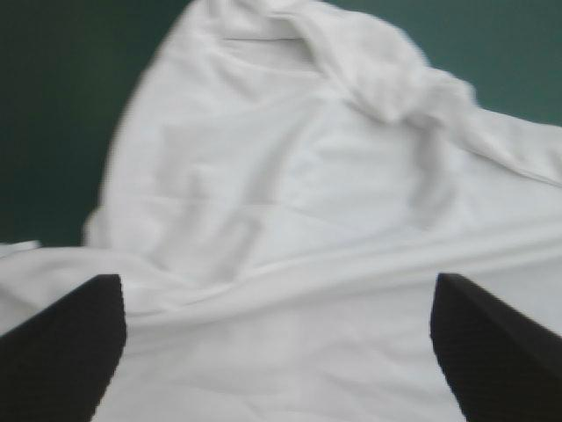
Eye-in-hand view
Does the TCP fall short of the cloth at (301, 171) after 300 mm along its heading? No.
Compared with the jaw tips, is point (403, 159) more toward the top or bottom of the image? Top.
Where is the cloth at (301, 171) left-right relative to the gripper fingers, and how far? Right by 0.8 in.
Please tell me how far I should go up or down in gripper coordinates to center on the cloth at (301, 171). Down by 1.4 in.
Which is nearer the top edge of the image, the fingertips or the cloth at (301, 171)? The cloth at (301, 171).
